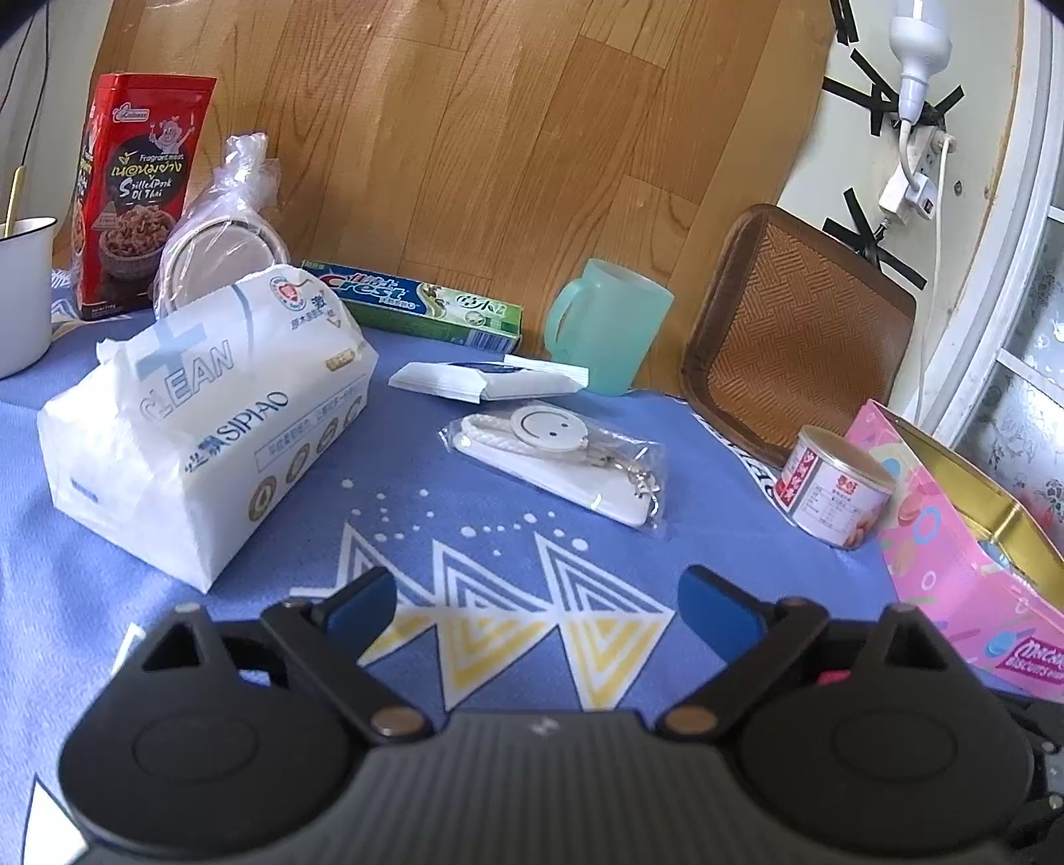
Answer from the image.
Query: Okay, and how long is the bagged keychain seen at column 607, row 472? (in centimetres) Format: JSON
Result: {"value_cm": 11}
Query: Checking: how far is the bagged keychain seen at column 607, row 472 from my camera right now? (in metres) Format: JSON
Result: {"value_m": 0.26}
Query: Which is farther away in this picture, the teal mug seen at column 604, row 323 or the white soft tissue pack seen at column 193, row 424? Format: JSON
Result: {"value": "teal mug"}
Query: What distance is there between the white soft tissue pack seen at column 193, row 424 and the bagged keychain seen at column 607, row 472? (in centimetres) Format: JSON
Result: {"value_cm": 20}
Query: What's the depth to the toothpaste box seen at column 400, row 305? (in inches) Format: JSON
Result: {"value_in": 14}
